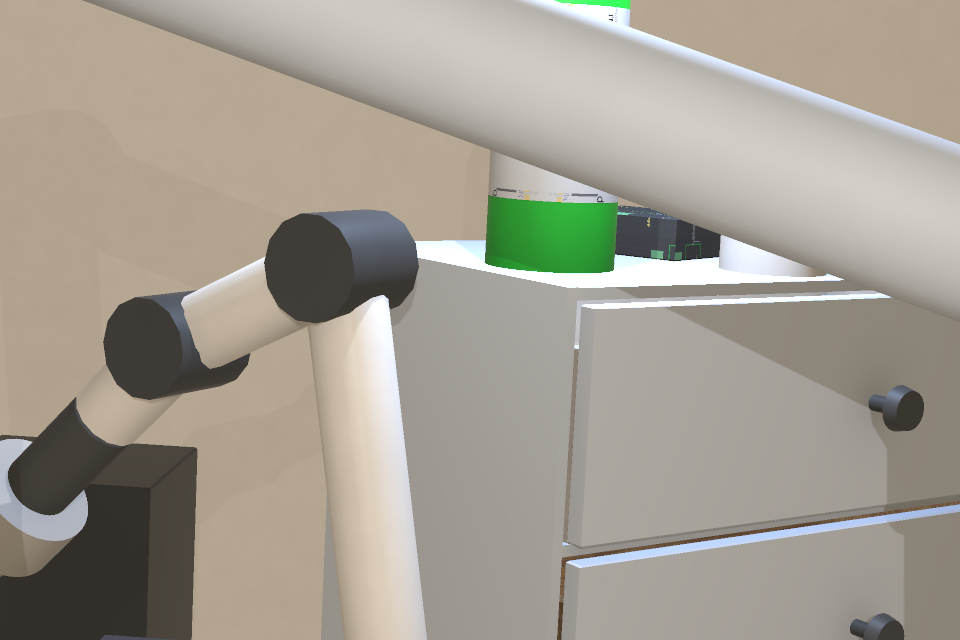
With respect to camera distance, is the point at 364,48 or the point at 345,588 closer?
the point at 364,48

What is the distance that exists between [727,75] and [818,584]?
1.590ft

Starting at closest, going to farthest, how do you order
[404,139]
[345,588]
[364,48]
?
1. [364,48]
2. [345,588]
3. [404,139]

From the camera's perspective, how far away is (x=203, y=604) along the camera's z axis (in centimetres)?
396.8

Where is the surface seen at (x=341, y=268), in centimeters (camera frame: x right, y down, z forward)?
(-7.0, -2.6, 87.3)

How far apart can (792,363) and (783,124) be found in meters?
0.392

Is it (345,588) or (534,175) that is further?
(534,175)

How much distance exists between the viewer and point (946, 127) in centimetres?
410.4

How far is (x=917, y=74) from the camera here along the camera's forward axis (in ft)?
13.364

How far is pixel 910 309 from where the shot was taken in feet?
3.419

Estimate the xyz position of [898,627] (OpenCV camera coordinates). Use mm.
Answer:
(250, 184, 1033)

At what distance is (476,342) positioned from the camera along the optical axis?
973mm

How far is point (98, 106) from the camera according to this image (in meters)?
3.776

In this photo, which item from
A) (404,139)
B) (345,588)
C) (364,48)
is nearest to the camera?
(364,48)

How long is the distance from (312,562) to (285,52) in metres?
3.429

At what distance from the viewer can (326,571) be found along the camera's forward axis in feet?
3.676

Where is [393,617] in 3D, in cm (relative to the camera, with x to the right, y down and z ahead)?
(-4.5, 15.4, 89.6)

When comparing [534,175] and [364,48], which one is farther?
[534,175]

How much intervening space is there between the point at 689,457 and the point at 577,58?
0.381 metres

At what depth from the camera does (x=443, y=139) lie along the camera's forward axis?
12.829 ft

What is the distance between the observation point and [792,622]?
3.348ft

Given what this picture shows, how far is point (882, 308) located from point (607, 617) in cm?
25.6

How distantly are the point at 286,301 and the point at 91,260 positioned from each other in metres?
3.026
